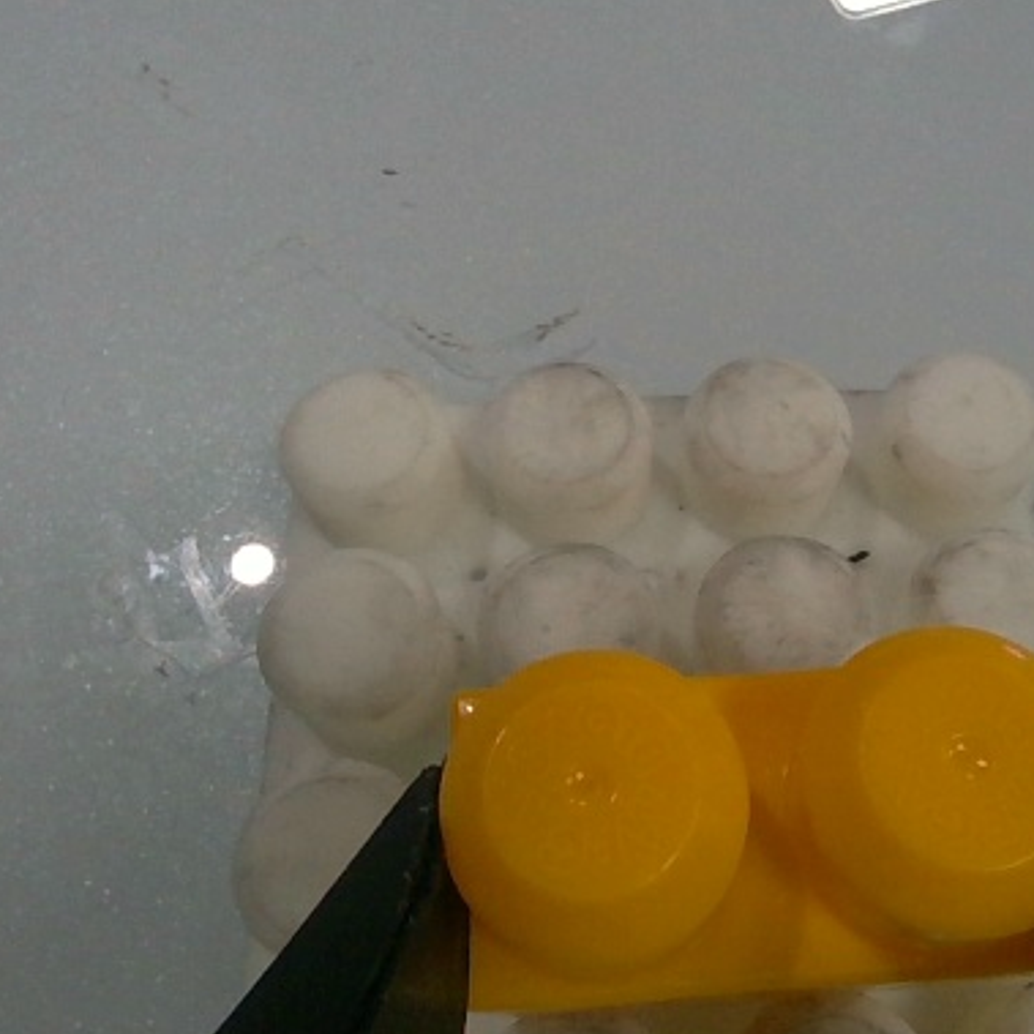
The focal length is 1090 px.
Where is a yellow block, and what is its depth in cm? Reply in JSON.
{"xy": [888, 817], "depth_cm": 8.2}
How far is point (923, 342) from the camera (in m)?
0.205
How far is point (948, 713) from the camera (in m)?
0.086
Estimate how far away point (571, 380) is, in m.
0.163
